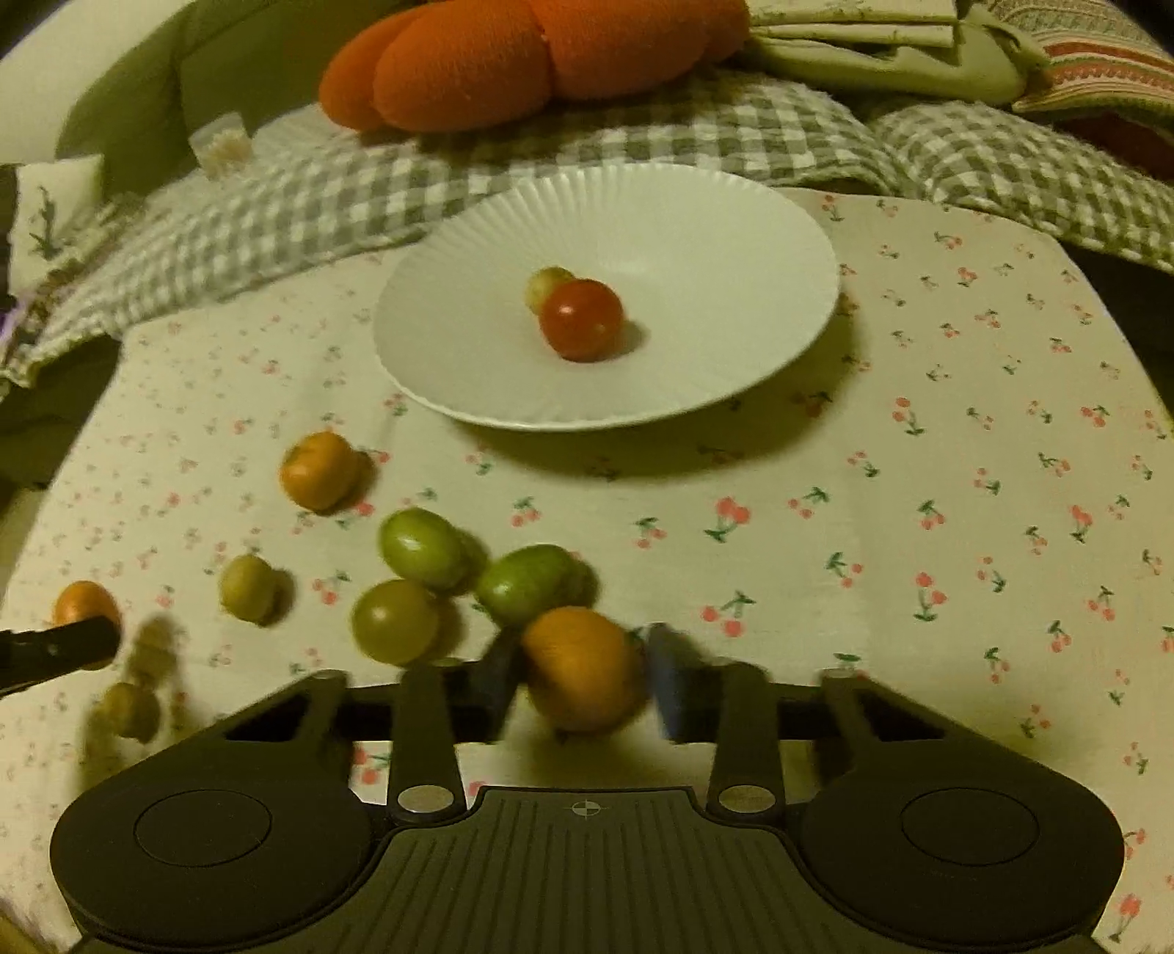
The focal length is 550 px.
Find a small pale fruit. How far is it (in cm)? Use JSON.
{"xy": [246, 581], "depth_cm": 18.9}
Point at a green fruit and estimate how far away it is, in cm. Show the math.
Position in the image: (422, 544)
Edge pixels: (412, 579), (437, 514)
Apparent size = sqrt((437 - 412)^2 + (579 - 514)^2) = 70 px
Real size: about 2.5 cm
Distance from the camera = focal length * real size / apparent size = 550 * 2.5 / 70 = 19.6 cm
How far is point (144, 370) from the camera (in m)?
0.362
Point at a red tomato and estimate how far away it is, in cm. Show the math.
Position in the image: (580, 319)
Edge pixels: (541, 309), (621, 330)
Apparent size = sqrt((621 - 541)^2 + (330 - 309)^2) = 83 px
Real size: about 3.5 cm
Distance from the camera = focal length * real size / apparent size = 550 * 3.5 / 83 = 23.2 cm
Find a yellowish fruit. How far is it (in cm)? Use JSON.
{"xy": [585, 674], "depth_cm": 12.7}
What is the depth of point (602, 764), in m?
0.151
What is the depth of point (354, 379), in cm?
27.1
